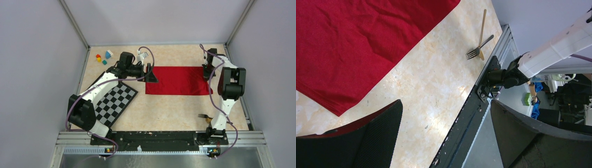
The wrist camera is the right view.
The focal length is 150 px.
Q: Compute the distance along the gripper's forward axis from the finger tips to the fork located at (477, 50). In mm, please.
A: 338 millimetres or so.
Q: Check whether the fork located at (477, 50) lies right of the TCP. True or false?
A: True.
